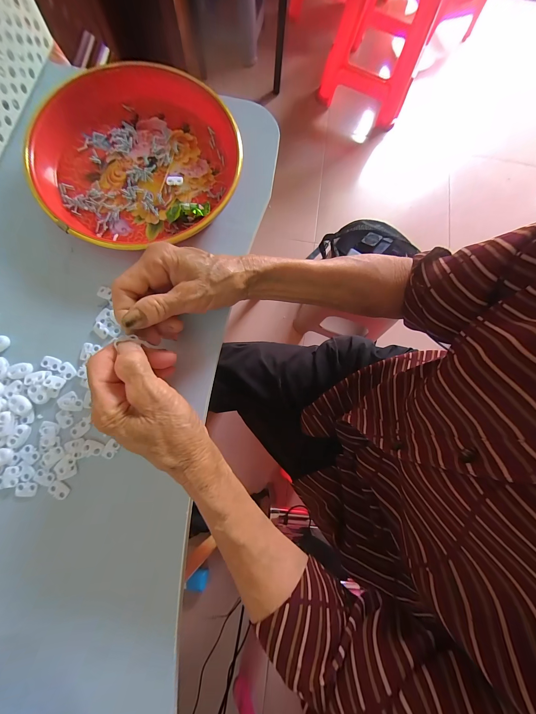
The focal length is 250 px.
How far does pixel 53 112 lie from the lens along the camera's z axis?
26.6 cm

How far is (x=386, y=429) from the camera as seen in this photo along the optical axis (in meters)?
0.29

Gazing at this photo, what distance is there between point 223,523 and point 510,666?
17.9cm

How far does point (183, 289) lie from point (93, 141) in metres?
0.25

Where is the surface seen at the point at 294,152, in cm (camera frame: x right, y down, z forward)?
(12.7, -99.0, 121.6)

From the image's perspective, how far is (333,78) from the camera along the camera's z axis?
3.833 feet

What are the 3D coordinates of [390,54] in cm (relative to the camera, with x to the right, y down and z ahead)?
(76.7, -190.0, 157.6)

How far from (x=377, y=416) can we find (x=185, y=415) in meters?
0.23

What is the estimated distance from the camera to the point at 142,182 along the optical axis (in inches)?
11.13

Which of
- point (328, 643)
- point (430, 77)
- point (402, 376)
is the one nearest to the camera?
point (328, 643)

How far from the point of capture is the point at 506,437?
17.3 cm

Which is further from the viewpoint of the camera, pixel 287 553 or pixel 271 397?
pixel 271 397

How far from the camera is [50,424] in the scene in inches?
9.53

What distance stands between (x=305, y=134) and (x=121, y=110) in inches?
47.77

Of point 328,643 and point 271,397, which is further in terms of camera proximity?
point 271,397

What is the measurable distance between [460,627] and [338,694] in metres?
0.10

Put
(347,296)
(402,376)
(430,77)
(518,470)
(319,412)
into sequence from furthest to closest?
(430,77), (319,412), (402,376), (347,296), (518,470)

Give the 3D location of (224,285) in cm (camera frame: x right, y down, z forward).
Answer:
(-3.8, -6.2, 21.7)

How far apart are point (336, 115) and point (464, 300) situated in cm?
141.7

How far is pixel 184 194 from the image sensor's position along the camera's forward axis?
288 mm

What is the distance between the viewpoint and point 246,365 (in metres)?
0.41

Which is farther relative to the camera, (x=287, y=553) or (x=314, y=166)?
(x=314, y=166)

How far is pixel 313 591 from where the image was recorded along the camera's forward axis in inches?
8.01
